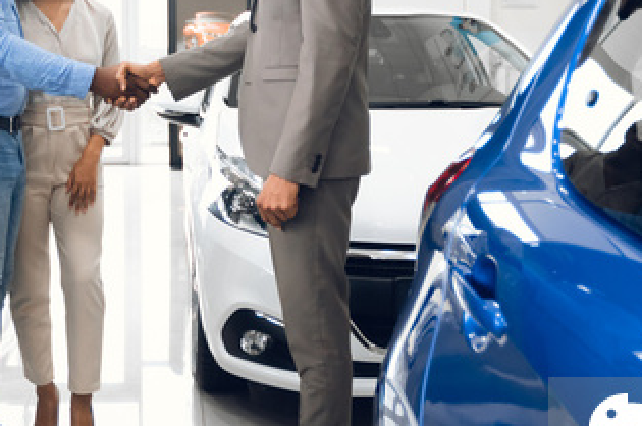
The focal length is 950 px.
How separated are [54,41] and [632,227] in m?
1.90

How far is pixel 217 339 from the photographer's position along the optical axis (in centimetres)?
270

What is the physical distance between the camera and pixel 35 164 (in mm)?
2433

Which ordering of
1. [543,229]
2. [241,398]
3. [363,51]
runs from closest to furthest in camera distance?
[543,229]
[363,51]
[241,398]

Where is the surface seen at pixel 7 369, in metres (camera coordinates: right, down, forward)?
(-1.13, 0.56, 3.38)

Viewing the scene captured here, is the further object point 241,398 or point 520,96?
point 241,398

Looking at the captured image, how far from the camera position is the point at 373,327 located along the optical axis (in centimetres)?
250

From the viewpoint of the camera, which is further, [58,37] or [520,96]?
[58,37]

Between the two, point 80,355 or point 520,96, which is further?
point 80,355

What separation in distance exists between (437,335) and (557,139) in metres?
0.26

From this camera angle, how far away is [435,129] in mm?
3002

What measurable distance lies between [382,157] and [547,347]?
1942 millimetres

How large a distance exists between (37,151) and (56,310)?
2.00m

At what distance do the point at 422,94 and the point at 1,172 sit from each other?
1.65m

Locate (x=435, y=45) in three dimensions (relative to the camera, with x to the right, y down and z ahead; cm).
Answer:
(42, -63, 358)

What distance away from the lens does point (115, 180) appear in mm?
8885

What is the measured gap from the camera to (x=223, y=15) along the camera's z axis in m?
9.18

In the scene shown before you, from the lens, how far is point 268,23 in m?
2.02

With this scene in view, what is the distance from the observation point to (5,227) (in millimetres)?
2223

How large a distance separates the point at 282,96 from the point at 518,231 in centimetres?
107

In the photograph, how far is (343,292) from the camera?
209cm

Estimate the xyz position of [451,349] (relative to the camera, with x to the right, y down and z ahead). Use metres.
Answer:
(0.14, 0.15, 1.07)

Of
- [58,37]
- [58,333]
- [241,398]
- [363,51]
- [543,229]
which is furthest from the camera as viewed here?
[58,333]
